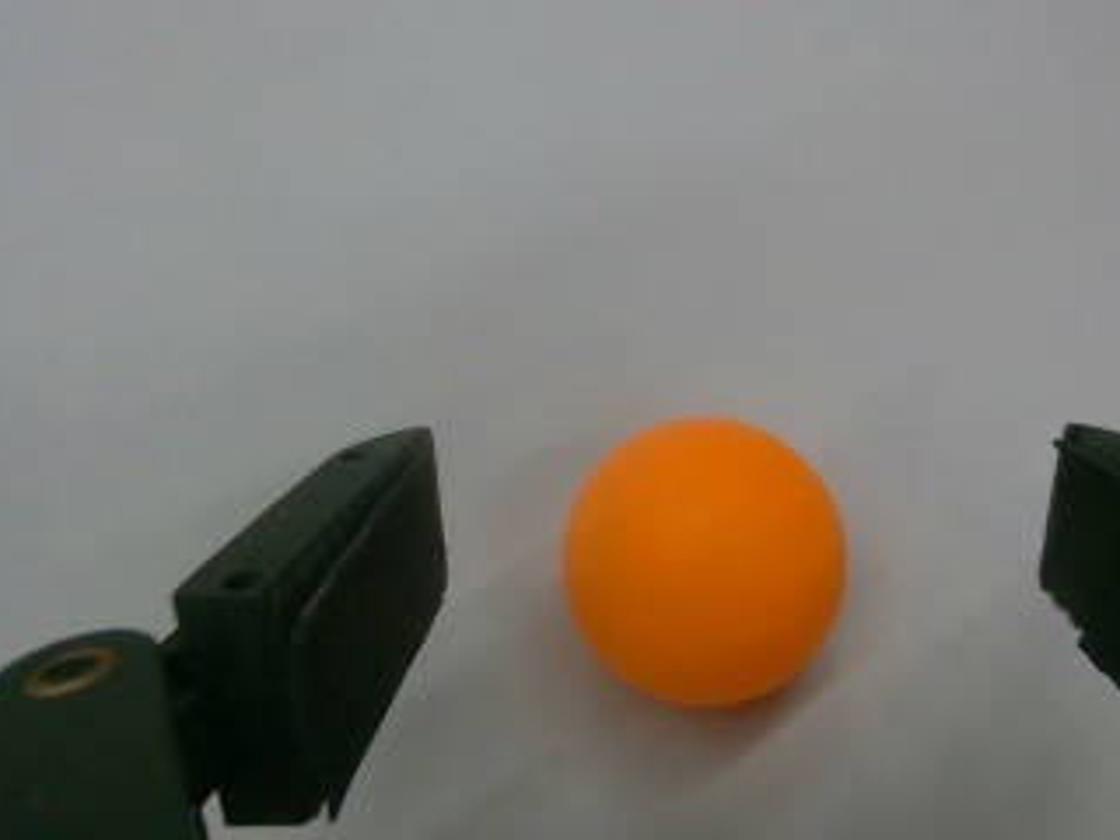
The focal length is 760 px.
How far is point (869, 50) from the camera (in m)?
0.212
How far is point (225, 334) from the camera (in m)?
0.145
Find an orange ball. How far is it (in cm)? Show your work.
Position in the image: (701, 533)
Opposite edges: (705, 421), (705, 705)
Size in pixels = 705 − 421 = 284 px
True size ≈ 3.8 cm
Depth = focal length × true size ÷ size in pixels = 760 × 3.8 ÷ 284 = 10.2 cm
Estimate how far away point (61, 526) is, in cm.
12.3
